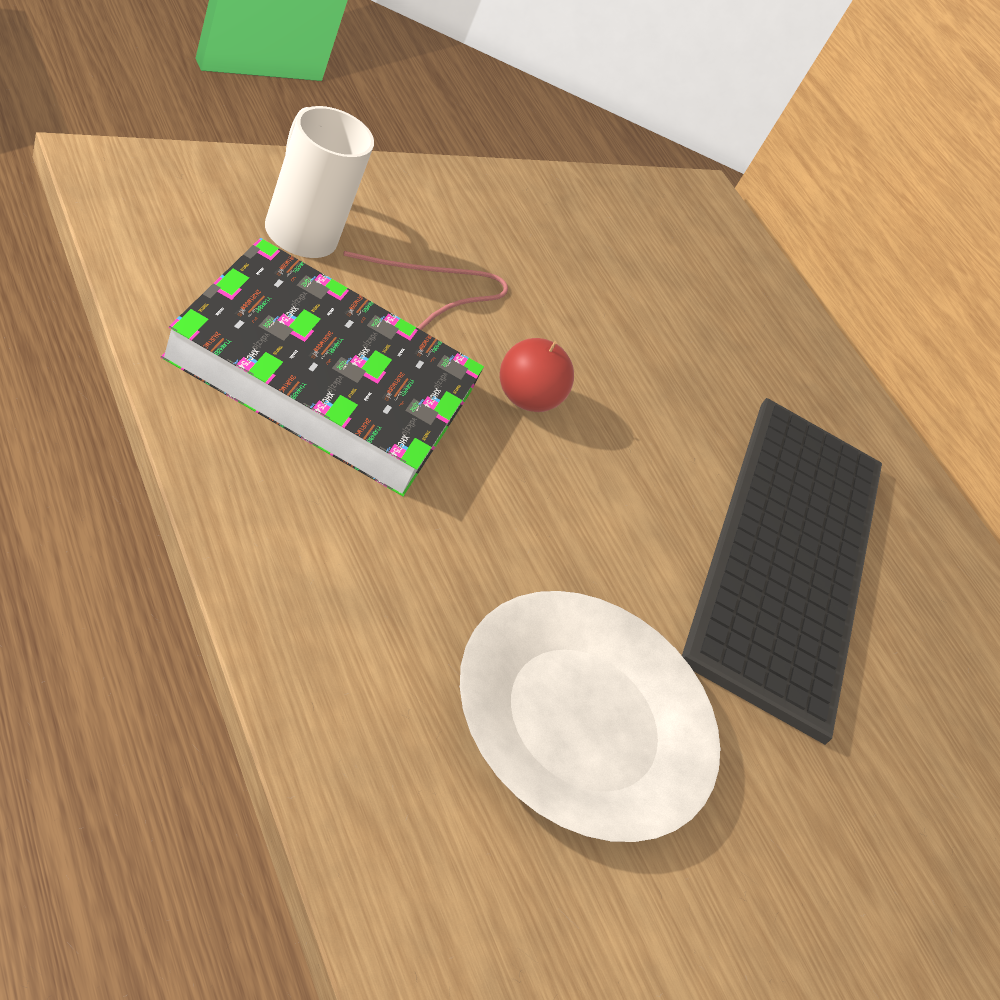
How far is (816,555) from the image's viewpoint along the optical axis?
43.59 inches

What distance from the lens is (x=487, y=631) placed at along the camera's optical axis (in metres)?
0.912

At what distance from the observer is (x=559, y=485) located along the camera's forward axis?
41.80 inches

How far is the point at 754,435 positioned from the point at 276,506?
0.480 metres

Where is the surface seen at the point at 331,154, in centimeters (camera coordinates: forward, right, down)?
(104.7, -13.9, -28.4)

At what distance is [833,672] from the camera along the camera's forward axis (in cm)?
101.8

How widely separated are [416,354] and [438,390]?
4.1 cm

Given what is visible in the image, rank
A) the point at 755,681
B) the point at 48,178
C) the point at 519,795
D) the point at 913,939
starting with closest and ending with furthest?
the point at 519,795 → the point at 913,939 → the point at 755,681 → the point at 48,178

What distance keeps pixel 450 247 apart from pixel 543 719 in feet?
1.690

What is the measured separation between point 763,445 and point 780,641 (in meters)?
0.227

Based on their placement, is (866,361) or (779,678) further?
(866,361)

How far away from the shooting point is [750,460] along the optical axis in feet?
3.798

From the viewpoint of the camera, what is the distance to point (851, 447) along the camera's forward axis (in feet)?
4.037

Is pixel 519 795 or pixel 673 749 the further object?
pixel 673 749

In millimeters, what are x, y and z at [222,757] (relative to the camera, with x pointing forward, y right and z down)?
(1780, -388, 360)

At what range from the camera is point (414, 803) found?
81.9cm

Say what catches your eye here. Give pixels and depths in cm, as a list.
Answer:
- plate (589, 716): 91.3 cm
- keyboard (787, 572): 107.7 cm

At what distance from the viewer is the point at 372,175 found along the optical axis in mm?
1243
